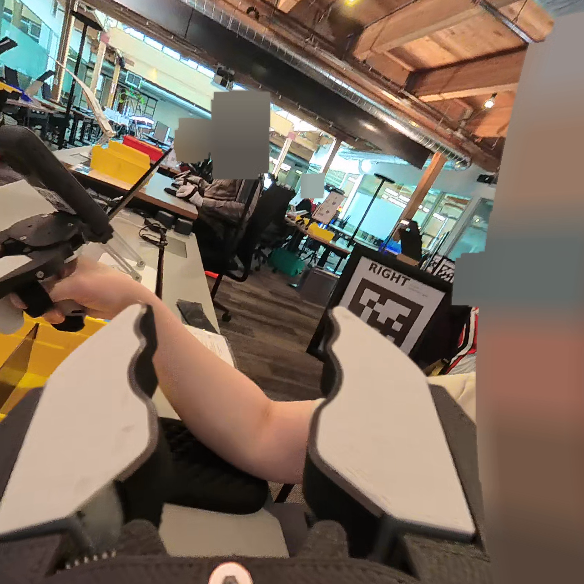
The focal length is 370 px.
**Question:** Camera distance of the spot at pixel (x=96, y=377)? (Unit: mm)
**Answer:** Roughly 84 mm.

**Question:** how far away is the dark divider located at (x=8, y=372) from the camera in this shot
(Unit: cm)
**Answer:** Roughly 36.3 cm.

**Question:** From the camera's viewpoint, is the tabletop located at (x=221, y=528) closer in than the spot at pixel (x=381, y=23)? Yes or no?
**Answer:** Yes.

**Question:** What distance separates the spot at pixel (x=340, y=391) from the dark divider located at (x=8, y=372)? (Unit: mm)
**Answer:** Roughly 433 mm.

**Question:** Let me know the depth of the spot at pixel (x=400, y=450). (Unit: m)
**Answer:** Roughly 0.074 m.

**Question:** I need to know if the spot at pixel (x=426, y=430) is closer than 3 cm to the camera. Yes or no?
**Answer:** No.

